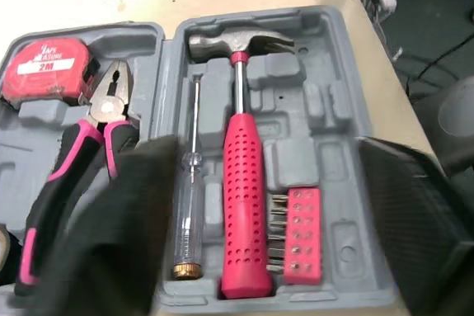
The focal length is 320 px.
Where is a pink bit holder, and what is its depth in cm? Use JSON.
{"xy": [302, 233], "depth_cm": 15.2}
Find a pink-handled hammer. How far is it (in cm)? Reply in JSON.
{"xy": [241, 180], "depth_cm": 16.6}
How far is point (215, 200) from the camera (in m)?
0.170
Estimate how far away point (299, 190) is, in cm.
16.2
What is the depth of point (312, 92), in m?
0.194
